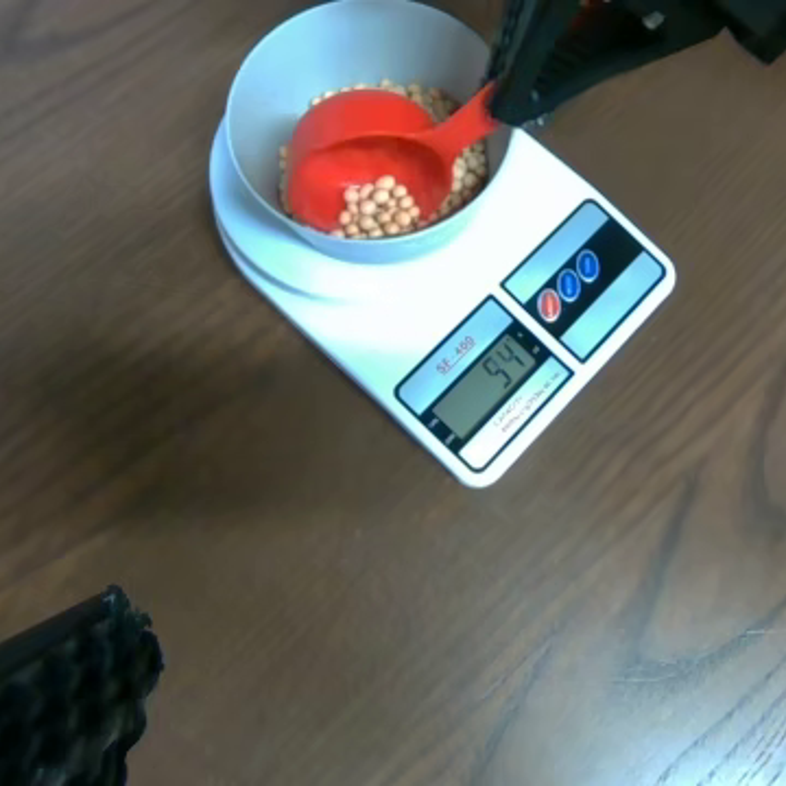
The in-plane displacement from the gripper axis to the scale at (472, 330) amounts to 0.8 cm left and 5.0 cm down.
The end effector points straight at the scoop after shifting 4.6 cm left and 4.1 cm up.
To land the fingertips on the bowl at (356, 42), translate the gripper 6.1 cm left, 7.4 cm up and 29.2 cm forward.
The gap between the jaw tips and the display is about 24.6 cm.
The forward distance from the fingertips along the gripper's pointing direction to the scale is 24.5 cm.
